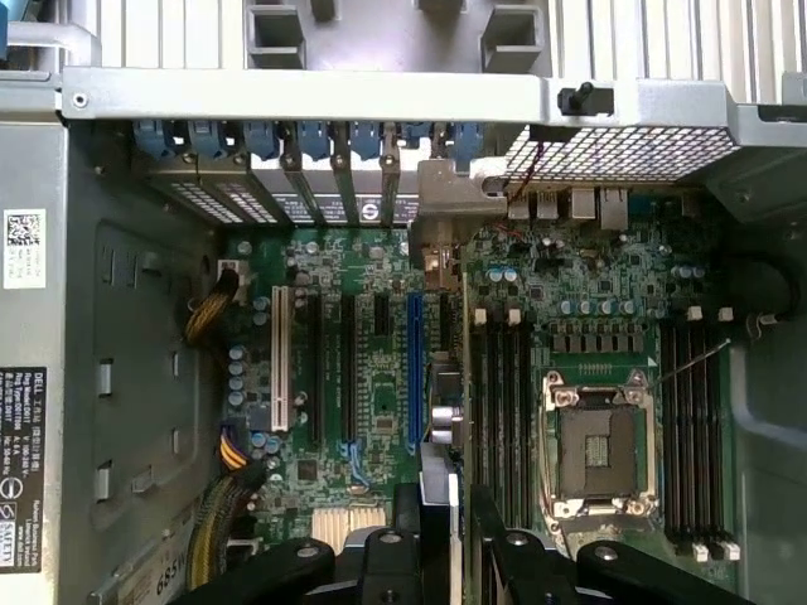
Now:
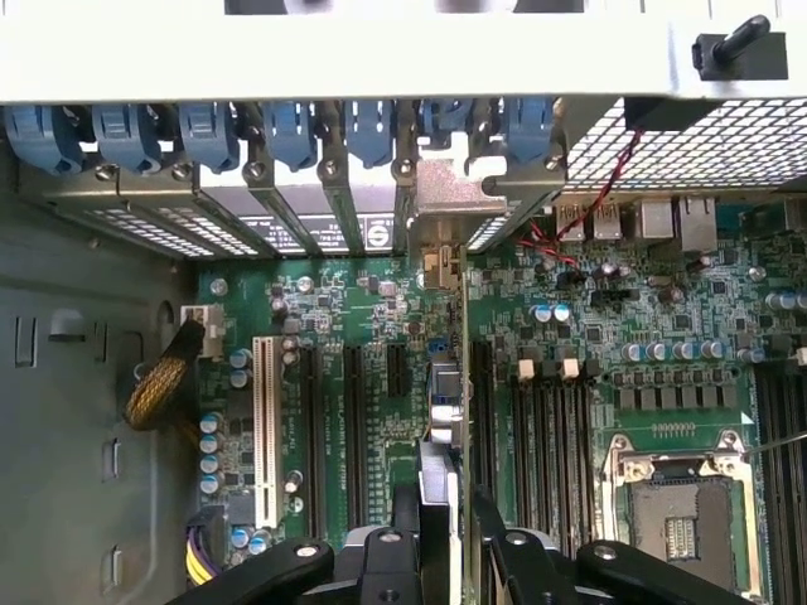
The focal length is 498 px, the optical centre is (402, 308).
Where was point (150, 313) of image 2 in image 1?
[196, 263]
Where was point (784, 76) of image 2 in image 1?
[612, 114]
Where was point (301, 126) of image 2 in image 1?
[321, 131]
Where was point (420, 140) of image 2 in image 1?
[399, 142]
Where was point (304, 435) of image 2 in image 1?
[309, 364]
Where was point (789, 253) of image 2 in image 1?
[691, 235]
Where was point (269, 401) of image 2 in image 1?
[283, 336]
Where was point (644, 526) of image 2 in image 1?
[569, 441]
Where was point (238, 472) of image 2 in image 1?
[257, 391]
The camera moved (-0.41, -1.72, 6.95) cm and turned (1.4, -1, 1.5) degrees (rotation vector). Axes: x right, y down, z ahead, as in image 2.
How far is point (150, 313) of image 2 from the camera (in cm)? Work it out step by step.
In image 1: (196, 263)
Lens distortion: small
Without the rotation = (196, 263) rotated by (-1.4, 1, -1.5) degrees = (206, 281)
Disparity in x = 206 - 150 = 56 px
Pixels from centre = 206 - 402 = -196 px
Depth = (focal length * move right - pixels from centre * move ahead) / disparity = (498 * (-0.41) - (-196) * 6.95) / 56 = (-204.18 - (-1362.2)) / 56 = 1158.02 / 56 = 20.7 cm
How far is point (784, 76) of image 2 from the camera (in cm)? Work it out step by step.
In image 1: (612, 114)
Lens distortion: small
Without the rotation = (612, 114) rotated by (-1.4, 1, -1.5) degrees = (615, 121)
Disparity in x = 615 - 784 = -169 px
Pixels from centre = 615 - 402 = 213 px
Depth = (focal length * move right - pixels from centre * move ahead) / disparity = (498 * (-0.41) - 213 * 6.95) / (-169) = (-204.18 - 1480.35) / (-169) = -1684.53 / (-169) = 10.0 cm
